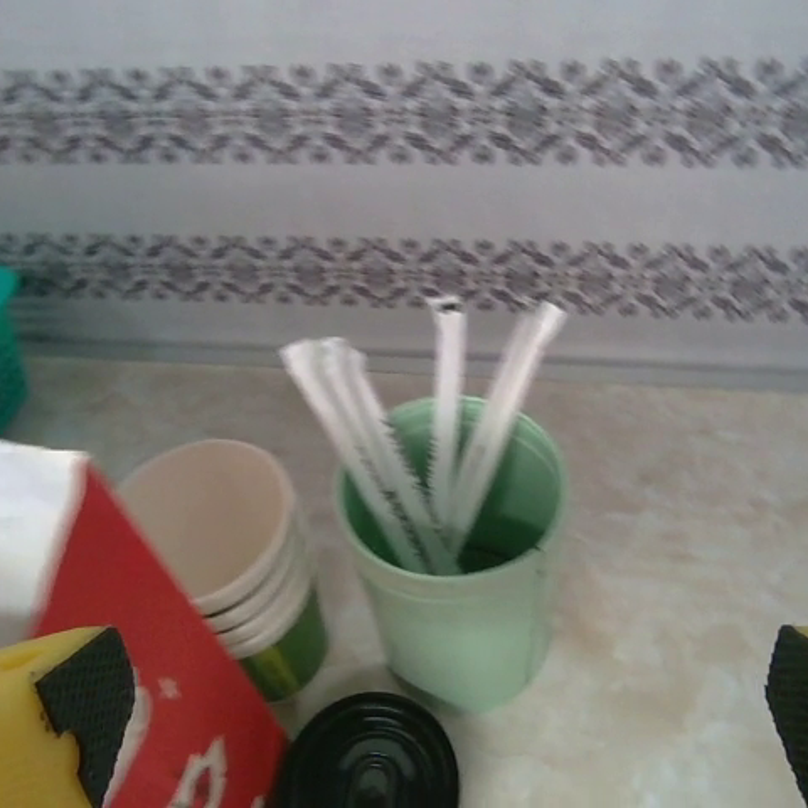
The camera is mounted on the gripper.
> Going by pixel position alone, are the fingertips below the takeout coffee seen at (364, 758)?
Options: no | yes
no
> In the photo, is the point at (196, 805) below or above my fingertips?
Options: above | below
below
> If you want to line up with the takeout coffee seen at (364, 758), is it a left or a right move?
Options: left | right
left
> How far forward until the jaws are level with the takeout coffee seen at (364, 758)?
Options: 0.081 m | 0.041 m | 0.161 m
0.161 m
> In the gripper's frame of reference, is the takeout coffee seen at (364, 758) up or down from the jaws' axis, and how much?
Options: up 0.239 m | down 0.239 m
down 0.239 m
